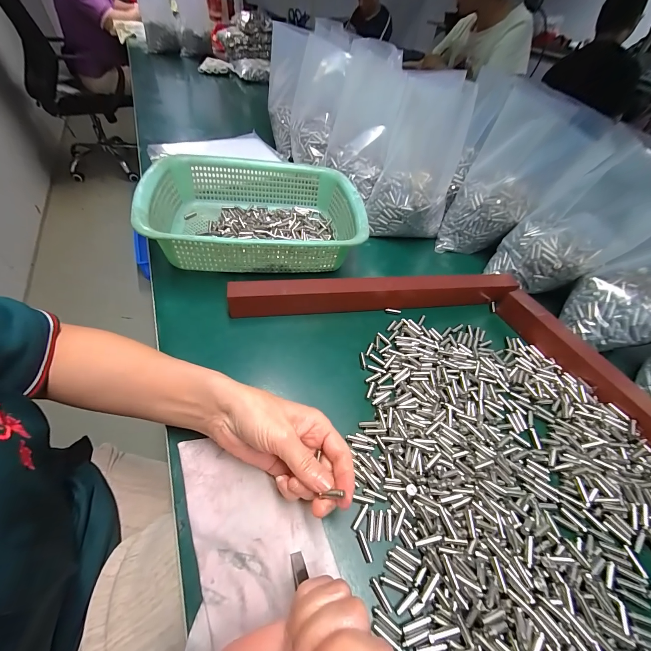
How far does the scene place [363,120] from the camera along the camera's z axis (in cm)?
54.0

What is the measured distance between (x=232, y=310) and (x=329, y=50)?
0.540 metres

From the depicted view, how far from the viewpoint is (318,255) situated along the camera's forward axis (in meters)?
0.398

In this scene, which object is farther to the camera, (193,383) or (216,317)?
(216,317)

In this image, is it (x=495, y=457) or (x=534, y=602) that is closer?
(x=534, y=602)

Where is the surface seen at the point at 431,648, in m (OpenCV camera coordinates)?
(0.070, 0.214, 0.193)

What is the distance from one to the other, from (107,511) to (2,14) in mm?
2220

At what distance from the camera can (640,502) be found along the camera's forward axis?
26.0 centimetres

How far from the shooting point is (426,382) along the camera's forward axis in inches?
12.72

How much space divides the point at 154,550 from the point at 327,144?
2.223 ft

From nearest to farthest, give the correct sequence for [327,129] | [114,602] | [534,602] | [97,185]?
[534,602] → [114,602] → [327,129] → [97,185]

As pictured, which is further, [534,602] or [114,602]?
[114,602]

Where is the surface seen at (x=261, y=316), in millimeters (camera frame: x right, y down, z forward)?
(-82, -11, 370)

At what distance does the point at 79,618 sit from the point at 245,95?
146.9 centimetres

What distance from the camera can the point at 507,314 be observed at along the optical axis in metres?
0.412

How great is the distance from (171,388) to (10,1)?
216.4 centimetres

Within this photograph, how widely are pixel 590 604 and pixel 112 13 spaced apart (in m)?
2.421

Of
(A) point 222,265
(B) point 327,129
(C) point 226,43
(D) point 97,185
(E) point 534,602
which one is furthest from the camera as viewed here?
(D) point 97,185

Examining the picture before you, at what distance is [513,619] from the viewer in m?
0.201

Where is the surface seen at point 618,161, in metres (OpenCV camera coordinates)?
(0.327, -0.183, 0.324)

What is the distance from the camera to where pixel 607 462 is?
283mm

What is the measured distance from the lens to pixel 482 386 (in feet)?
1.084

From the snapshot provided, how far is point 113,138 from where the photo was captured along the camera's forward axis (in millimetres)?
2051
